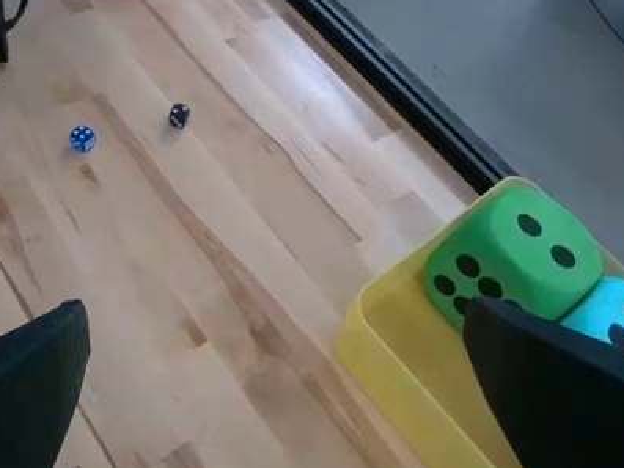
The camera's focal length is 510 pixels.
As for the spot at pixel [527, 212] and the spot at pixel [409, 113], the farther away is the spot at pixel [409, 113].
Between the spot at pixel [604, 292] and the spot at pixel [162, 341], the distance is 10.7 inches.
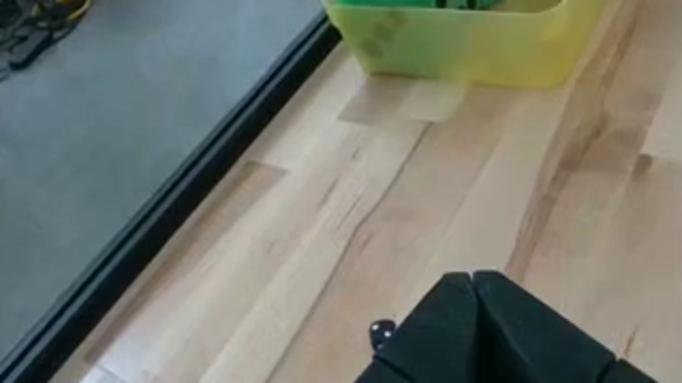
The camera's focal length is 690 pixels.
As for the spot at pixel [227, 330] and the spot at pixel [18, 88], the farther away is the spot at pixel [18, 88].
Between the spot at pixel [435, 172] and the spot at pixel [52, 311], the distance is 10.0 inches.
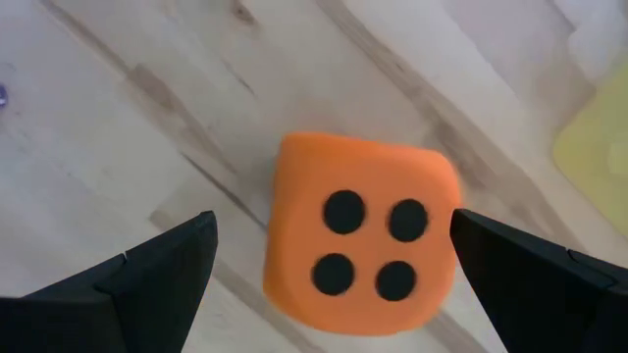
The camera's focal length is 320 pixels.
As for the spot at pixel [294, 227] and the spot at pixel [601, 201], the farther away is the spot at pixel [601, 201].
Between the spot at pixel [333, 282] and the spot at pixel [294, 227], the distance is 1.0 inches.
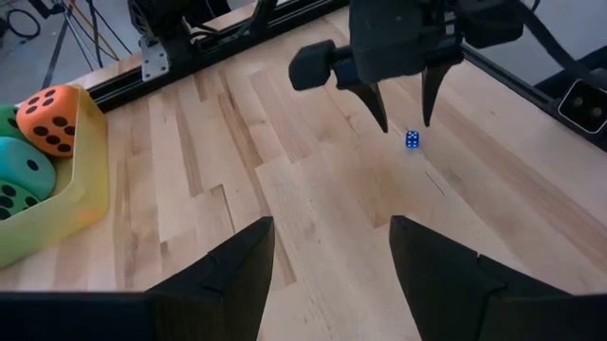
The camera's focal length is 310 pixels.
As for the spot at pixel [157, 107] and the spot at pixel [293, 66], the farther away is the spot at pixel [157, 107].
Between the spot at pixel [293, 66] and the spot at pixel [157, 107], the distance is 13.2 inches.
